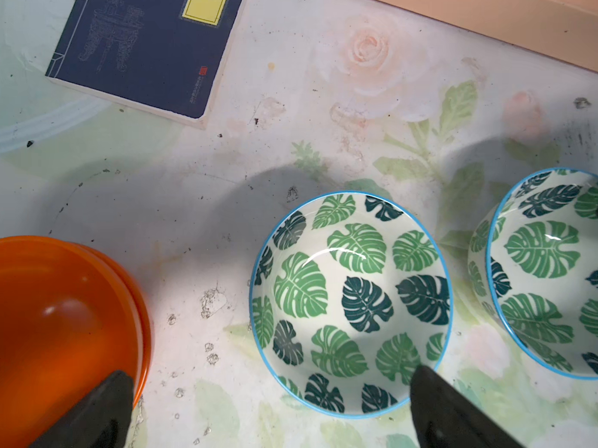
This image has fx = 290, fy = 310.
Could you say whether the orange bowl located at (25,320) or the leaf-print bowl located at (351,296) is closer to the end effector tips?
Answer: leaf-print bowl
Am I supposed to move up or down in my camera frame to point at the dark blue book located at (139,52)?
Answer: up
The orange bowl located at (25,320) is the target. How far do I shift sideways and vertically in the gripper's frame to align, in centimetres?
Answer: left: 15.0 / down: 5.1
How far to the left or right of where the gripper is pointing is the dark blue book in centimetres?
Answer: left: 10.2
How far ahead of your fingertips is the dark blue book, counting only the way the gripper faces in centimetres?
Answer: 18.7
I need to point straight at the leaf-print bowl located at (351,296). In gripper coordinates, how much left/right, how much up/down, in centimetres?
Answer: right: 6.0 / down: 6.9
